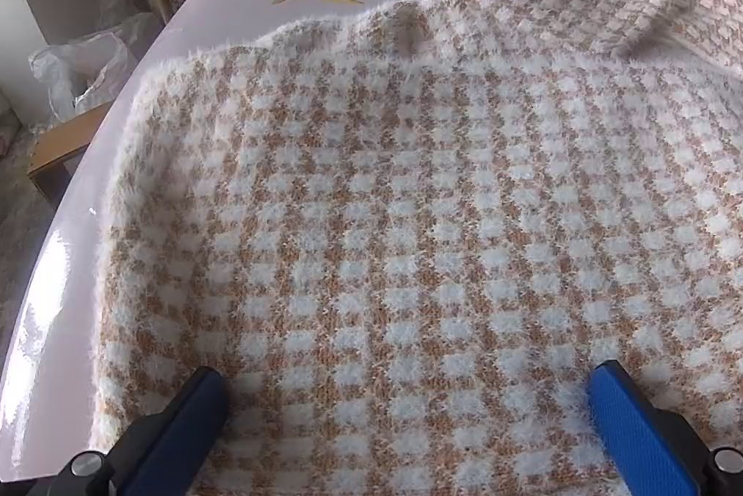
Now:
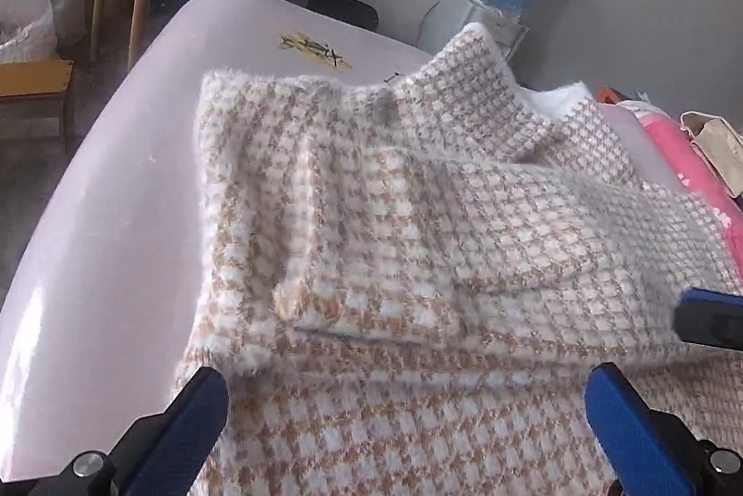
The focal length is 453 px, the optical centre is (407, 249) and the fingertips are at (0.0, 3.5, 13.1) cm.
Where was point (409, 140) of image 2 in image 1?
[437, 64]
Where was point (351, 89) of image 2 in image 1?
[351, 19]
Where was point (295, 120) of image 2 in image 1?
[233, 96]
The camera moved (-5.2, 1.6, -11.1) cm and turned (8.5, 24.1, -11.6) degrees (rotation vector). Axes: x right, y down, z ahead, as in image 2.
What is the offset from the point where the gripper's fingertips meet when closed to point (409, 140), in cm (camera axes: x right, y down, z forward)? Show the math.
Match in image 1: (437, 64)
Lens distortion: small
Corrected for the turn = (437, 64) rotated by (-8.5, -24.1, 11.6) degrees = (275, 123)
Parallax in x = 275 - 409 = -134 px
Pixels from centre = 275 - 407 = -132 px
Depth = (focal length · move right - pixels from centre · move ahead) / parallax = (453 · (-5.2) - (-132) · (-11.1)) / (-134) = (-2355.6 - 1465.2) / (-134) = -3820.8 / (-134) = 28.5 cm
Right of the camera = (x - centre x) · depth / focal length = (409 - 407) · 28.5 / 453 = 0.1 cm
Down from the camera = (y - centre y) · depth / focal length = (140 - 249) · 28.5 / 453 = -6.9 cm
From the fingertips = (right, down, depth) - fingertips = (0.1, -6.9, 28.5) - (0.0, 3.5, 13.1) = (0.1, -10.4, 15.4) cm
Between the fingers? no
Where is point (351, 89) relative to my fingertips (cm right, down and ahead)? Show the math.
Match in image 1: (351, 19)
Lens distortion: noticeable, but triangulation still works here
Corrected for the turn = (351, 19) rotated by (-8.5, -24.1, 11.6) degrees = (194, 49)
Parallax in x = 194 - 351 = -157 px
Pixels from centre = 194 - 407 = -213 px
Depth = (focal length · move right - pixels from centre · move ahead) / parallax = (453 · (-5.2) - (-213) · (-11.1)) / (-157) = (-2355.6 - 2364.3) / (-157) = -4719.9 / (-157) = 30.1 cm
Right of the camera ≈ -3.9 cm
Down from the camera ≈ -11.2 cm
From the fingertips = (right, down, depth) - fingertips = (-3.9, -11.2, 30.1) - (0.0, 3.5, 13.1) = (-3.9, -14.7, 17.0) cm
Between the fingers? no
